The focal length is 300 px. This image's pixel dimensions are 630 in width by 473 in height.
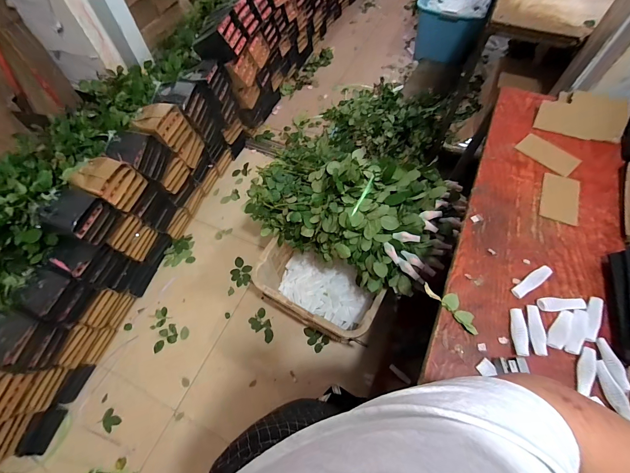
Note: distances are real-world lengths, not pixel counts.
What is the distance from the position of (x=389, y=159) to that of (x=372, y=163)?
2.244 feet

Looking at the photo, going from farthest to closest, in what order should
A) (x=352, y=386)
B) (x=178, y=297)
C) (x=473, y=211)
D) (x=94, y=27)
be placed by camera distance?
(x=94, y=27) → (x=178, y=297) → (x=352, y=386) → (x=473, y=211)

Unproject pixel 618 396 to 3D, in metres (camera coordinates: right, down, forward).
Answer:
(0.516, 0.272, 0.520)

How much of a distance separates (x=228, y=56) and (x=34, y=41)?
1.460m

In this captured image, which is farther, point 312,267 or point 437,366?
point 312,267

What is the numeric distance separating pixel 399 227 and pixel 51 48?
2.397m

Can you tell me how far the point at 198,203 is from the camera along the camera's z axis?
1.739m

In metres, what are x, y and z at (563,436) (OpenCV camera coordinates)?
(0.154, 0.124, 0.188)

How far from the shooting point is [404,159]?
1.951 m

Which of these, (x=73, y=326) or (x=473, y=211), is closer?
(x=473, y=211)

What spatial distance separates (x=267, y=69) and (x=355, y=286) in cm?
146.8

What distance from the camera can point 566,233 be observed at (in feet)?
2.293

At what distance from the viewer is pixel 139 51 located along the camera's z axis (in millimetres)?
1947

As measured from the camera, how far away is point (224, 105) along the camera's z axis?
1637mm

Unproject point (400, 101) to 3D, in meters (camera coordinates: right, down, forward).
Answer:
(0.598, -0.947, 2.137)

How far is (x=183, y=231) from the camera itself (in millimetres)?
1692

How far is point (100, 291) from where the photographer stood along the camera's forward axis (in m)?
1.247

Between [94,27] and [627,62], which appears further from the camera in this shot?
[94,27]

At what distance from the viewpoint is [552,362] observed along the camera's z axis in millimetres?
558

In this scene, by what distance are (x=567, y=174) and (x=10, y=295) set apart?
184.0cm

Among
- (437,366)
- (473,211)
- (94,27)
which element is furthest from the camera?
(94,27)

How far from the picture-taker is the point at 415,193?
1.059 m

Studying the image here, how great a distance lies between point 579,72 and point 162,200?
1.704 metres
